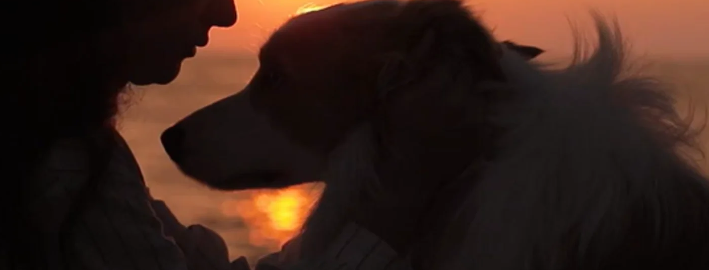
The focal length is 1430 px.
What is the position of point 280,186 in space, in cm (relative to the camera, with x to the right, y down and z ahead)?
(-18, 13, 357)

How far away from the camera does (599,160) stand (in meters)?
2.91

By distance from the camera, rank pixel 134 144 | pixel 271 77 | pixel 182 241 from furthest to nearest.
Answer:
pixel 134 144 > pixel 271 77 > pixel 182 241

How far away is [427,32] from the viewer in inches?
119

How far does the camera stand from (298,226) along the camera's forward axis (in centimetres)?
348

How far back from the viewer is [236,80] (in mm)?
60767

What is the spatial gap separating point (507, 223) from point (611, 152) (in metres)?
0.26

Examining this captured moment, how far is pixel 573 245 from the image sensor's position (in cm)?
282

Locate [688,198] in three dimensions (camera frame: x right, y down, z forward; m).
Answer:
(0.67, 0.13, 2.86)

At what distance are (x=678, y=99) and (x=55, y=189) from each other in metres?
1.50

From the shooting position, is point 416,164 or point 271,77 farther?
point 271,77

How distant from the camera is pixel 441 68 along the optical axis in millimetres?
3004

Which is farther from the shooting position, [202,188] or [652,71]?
[202,188]

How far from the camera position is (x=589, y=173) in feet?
9.48

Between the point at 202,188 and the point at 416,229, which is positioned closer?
the point at 416,229

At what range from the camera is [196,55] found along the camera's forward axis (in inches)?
117

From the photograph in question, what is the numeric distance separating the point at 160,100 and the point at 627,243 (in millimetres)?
37600

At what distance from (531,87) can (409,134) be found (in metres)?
0.28

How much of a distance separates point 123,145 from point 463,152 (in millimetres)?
913

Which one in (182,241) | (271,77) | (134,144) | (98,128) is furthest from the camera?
(134,144)

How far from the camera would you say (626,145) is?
293 cm

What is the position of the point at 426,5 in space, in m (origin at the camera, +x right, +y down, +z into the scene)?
(0.16, -0.28, 3.14)

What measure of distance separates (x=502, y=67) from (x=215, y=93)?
1669 inches
